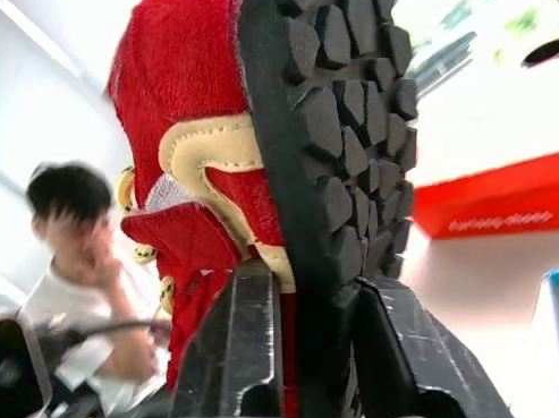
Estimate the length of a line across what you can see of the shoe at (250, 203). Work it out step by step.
Real size: about 7.7 cm
Edge pixels: (134, 203), (411, 203)
Apparent size = 411 - 134 = 277 px
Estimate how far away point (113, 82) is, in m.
0.10
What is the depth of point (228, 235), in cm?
10.2
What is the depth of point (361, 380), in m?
0.09
